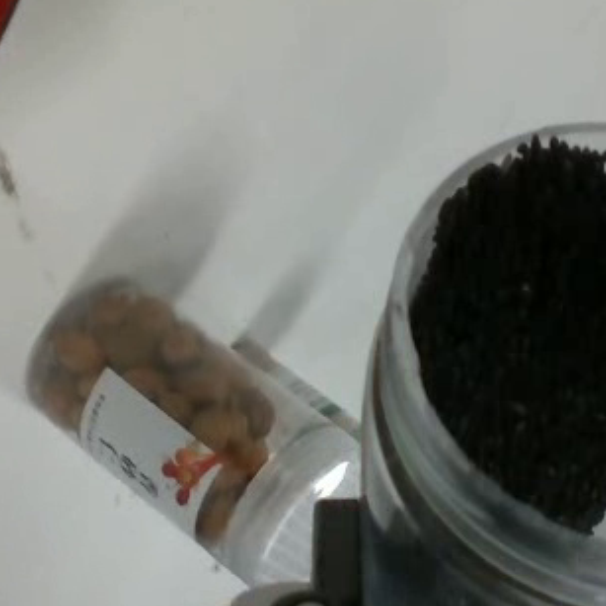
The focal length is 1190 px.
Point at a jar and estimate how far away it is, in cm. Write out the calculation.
Pixel: (204, 435)
Opposite edges: (142, 495), (249, 364)
Size in the image = √((249 - 142)² + (495 - 364)²) = 169 px
Actual size ≈ 6.1 cm
Depth = focal length × actual size / size in the image = 1190 × 6.1 / 169 = 43.0 cm
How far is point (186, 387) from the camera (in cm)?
42.2
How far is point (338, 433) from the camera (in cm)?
42.0
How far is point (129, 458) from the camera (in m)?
0.425
